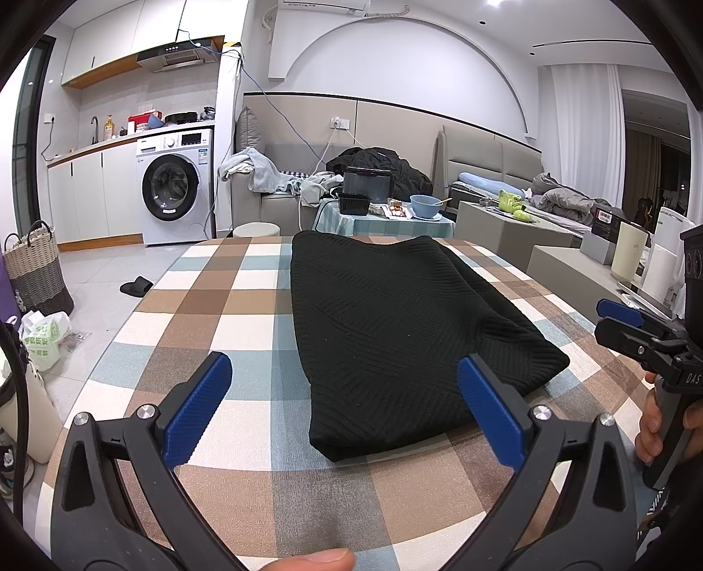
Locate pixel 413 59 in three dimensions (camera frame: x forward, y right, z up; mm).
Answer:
(2241, 798, 2456)

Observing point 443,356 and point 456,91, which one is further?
point 456,91

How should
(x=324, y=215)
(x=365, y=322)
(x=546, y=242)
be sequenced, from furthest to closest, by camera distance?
(x=324, y=215), (x=546, y=242), (x=365, y=322)

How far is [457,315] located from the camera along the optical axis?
348mm

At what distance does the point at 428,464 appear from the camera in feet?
0.571

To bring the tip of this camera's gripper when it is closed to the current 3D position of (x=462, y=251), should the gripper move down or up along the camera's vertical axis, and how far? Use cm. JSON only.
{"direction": "up", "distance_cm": 10.4}

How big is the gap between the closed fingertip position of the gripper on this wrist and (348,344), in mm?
152

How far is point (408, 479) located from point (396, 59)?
10.882 feet

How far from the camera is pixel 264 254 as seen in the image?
1.876 feet

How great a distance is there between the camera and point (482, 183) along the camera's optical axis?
272.6cm

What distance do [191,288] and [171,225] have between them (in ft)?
7.015

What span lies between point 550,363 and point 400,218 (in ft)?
4.345

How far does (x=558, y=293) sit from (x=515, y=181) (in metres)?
3.465

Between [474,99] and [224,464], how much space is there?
12.592 ft

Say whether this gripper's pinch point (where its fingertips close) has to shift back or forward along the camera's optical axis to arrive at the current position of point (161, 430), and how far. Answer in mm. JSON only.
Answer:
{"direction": "back", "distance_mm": 74}

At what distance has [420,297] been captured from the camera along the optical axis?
391 millimetres

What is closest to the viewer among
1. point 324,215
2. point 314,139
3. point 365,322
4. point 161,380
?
point 161,380

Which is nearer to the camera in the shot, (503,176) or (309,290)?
(309,290)

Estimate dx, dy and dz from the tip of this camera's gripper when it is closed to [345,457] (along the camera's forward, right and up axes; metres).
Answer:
(0.046, 0.003, -0.105)

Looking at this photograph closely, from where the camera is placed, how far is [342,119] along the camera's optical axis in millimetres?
2407

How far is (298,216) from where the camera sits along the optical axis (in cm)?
206.1

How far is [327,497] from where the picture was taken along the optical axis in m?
0.149

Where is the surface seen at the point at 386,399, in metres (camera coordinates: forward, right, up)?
(0.209, 0.037, -0.103)

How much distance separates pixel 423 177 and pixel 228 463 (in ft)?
7.768

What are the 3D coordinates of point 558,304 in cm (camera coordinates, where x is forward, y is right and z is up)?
(42.8, 44.9, -5.7)

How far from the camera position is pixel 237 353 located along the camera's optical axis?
0.286m

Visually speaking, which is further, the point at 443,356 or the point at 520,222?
the point at 520,222
